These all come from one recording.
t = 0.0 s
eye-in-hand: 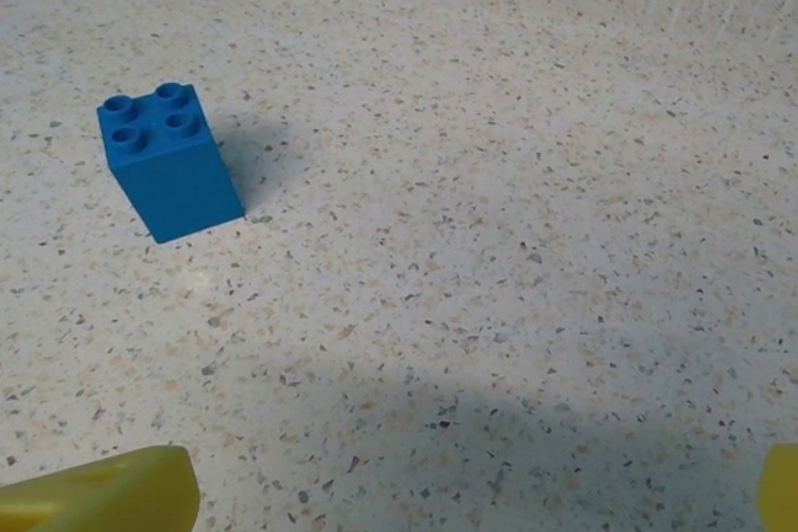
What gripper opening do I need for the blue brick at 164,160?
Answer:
32 mm.
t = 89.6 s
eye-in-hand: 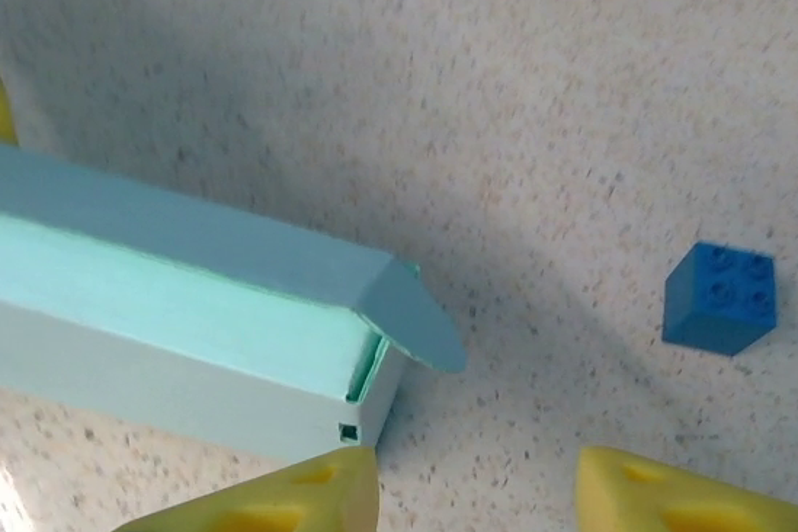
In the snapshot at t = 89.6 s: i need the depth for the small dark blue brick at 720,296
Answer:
218 mm.
